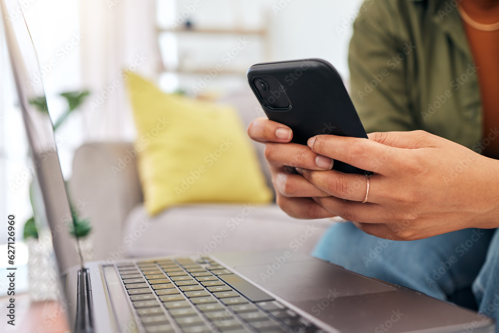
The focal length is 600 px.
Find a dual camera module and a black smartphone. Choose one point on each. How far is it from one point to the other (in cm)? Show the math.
Dual camera module: pixel (272, 93), depth ≈ 52.4 cm
Black smartphone: pixel (307, 101), depth ≈ 50.2 cm
Gap across the image ≈ 3.0 cm
Depth gap = 52.4 - 50.2 = 2.2 cm
Distance = √(gap across the image² + depth gap²) = √(3.0² + 2.2²) = 3.7 cm
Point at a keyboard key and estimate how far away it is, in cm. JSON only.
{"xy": [246, 288], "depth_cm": 49.9}
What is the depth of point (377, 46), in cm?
73.3
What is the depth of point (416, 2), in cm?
71.2
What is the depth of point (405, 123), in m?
0.72
